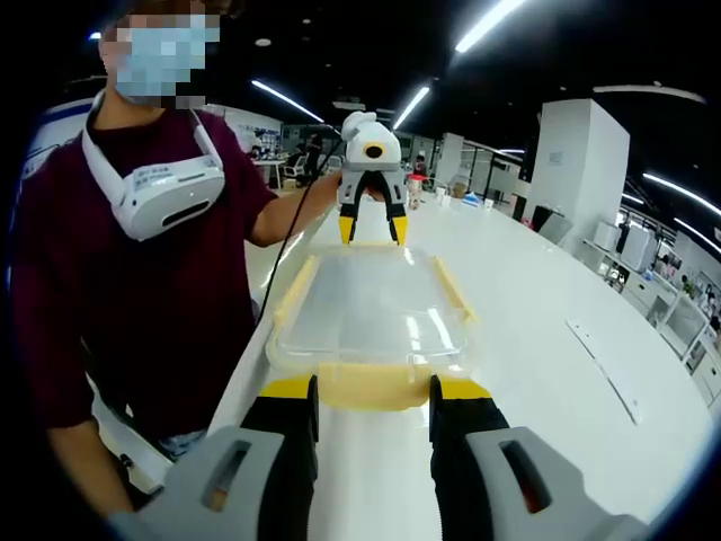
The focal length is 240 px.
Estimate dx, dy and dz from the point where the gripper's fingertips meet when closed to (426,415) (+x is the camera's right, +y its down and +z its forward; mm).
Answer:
(44, 95, 92)

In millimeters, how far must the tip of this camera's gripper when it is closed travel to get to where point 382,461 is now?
122

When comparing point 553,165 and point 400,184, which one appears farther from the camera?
point 553,165

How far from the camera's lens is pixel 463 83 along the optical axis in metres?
2.893

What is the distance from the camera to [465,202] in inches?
69.09

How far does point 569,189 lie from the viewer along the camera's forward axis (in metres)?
2.093

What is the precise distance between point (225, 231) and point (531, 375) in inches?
22.08

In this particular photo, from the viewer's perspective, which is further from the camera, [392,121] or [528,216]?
[392,121]

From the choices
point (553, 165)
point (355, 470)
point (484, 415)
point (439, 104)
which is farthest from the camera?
point (439, 104)

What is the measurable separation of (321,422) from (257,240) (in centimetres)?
46.0

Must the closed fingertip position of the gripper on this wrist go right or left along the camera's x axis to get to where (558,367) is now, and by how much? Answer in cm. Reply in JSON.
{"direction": "right", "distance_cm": 29.1}

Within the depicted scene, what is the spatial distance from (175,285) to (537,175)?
3.953 metres

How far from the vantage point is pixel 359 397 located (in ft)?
0.401

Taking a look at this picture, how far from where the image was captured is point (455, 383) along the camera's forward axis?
0.096 metres

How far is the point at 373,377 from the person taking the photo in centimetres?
12.4

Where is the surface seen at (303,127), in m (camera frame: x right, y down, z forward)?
(-2.065, -4.259, 5.712)

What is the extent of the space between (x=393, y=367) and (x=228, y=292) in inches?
14.81

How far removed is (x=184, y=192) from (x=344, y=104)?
21.522 feet

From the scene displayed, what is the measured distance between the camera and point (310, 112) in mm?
5409

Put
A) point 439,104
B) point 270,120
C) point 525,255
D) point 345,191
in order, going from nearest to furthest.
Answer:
point 345,191 → point 525,255 → point 439,104 → point 270,120

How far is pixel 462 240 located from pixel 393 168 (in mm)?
561

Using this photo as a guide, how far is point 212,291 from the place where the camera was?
33.3 centimetres

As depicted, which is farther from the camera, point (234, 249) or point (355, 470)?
point (234, 249)

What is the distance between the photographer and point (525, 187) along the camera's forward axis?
3230 mm

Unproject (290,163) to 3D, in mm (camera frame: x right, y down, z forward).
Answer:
(-2149, -2814, 5289)

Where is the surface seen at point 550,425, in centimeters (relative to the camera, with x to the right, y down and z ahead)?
(22.0, 18.9, 19.1)

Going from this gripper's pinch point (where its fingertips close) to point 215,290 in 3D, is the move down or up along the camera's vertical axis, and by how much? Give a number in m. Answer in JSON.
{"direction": "up", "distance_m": 0.029}
